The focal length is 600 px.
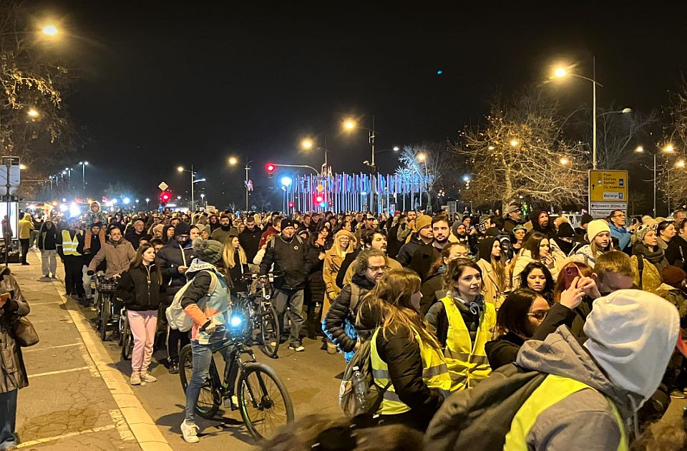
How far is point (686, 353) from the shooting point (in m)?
5.55

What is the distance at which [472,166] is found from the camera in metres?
39.6

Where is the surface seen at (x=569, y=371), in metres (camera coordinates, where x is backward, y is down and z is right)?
(-2.03, 0.49, 0.76)

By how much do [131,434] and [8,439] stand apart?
108 centimetres

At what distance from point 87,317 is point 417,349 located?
10.7 meters

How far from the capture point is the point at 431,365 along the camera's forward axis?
12.4 ft

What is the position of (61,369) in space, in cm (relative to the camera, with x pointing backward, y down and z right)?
(-843, 200, -393)

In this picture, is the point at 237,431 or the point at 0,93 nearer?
the point at 237,431

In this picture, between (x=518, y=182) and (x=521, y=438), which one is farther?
(x=518, y=182)

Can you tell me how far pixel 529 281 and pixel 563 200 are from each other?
35.5m

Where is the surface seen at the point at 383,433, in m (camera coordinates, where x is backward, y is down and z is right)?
(-1.75, 0.60, 0.12)

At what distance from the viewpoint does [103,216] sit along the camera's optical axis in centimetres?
3925

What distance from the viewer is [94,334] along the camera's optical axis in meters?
10.9

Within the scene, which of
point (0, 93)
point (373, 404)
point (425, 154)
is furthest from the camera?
point (425, 154)

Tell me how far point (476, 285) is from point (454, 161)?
55388mm

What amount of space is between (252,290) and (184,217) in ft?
37.1

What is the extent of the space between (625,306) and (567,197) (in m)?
36.4

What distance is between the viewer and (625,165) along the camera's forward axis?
5059 cm

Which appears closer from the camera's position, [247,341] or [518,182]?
[247,341]

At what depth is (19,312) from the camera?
558 cm

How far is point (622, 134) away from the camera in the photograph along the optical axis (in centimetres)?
4809

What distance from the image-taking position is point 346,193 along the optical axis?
72.9 metres

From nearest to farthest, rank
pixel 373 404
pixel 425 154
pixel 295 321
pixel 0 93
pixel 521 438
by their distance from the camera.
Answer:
pixel 521 438
pixel 373 404
pixel 295 321
pixel 0 93
pixel 425 154
